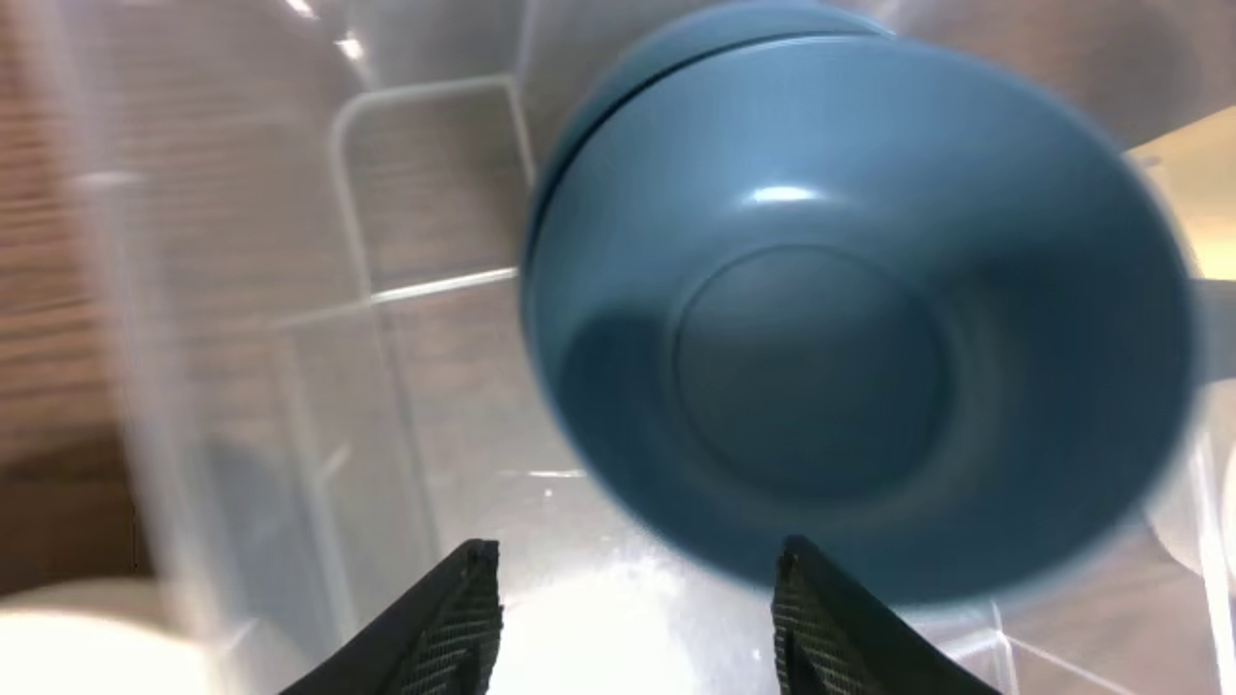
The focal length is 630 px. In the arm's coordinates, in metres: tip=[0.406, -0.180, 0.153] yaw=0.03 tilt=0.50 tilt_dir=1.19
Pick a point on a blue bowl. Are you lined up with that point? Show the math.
Blue bowl: at (860, 292)
Spot straight below the gripper: (534, 433)
Offset right in the picture ≈ 0.114 m
Offset up in the picture ≈ 0.056 m
Picture right, in the arm's axes = (cos(yaw), sin(yaw)) = (cos(0.03), sin(0.03)) = (1.000, 0.030)
Picture up, in the arm's axes = (-sin(yaw), cos(yaw)) = (-0.030, 1.000)
Move = offset right × picture right + offset up × picture up = 0.114 × (1.000, 0.030) + 0.056 × (-0.030, 1.000) = (0.112, 0.059) m
New position = tip + move = (0.406, -0.180) + (0.112, 0.059) = (0.518, -0.121) m
Distance to move = √(0.112² + 0.059²) = 0.127 m
Lined up (within 0.02 m)? 0.127 ≥ 0.02, so no
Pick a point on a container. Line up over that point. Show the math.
Container: at (306, 141)
Spot straight below the gripper: (534, 433)
Offset right in the picture ≈ -0.084 m
Offset up in the picture ≈ 0.109 m
Picture right, in the arm's axes = (cos(yaw), sin(yaw)) = (cos(0.03), sin(0.03)) = (1.000, 0.030)
Picture up, in the arm's axes = (-sin(yaw), cos(yaw)) = (-0.030, 1.000)
Move = offset right × picture right + offset up × picture up = -0.084 × (1.000, 0.030) + 0.109 × (-0.030, 1.000) = (-0.087, 0.106) m
New position = tip + move = (0.406, -0.180) + (-0.087, 0.106) = (0.319, -0.074) m
Distance to move = √((-0.087)² + 0.106²) = 0.137 m
Lined up before moving (within 0.02 m)? 0.137 ≥ 0.02, so no
